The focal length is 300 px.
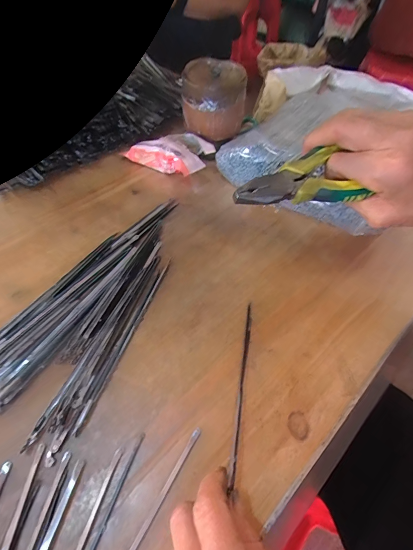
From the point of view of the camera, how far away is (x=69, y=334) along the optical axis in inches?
11.06

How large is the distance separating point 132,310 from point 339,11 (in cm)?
254.2

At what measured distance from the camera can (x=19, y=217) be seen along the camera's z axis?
1.241 feet

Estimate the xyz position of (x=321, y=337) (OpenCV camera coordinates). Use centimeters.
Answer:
(11.4, 6.2, 29.7)

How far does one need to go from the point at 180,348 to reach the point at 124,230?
0.545 ft

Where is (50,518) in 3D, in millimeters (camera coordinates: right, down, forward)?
(-108, 169, 208)

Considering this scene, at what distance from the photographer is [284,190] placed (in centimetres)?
22.2

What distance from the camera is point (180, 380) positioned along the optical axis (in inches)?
10.32

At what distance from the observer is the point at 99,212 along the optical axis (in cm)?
38.8

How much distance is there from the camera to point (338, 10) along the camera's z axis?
1922mm

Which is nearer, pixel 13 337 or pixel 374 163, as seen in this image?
pixel 374 163

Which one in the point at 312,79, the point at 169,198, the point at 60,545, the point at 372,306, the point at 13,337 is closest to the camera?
the point at 60,545

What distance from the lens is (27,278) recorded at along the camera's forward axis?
0.325 meters

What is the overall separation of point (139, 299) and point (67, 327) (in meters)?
0.072

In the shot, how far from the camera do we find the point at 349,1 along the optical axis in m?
1.859

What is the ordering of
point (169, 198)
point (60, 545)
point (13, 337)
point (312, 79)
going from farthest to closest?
point (312, 79) > point (169, 198) > point (13, 337) > point (60, 545)

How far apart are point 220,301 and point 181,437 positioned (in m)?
0.132

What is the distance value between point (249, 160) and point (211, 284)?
16.4 cm

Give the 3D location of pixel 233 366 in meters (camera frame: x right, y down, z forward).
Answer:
(0.025, 0.082, 0.269)

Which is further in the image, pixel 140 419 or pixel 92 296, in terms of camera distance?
pixel 92 296

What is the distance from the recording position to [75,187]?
1.374 ft

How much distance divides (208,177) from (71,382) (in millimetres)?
323

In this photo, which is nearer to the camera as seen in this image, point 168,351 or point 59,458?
point 59,458
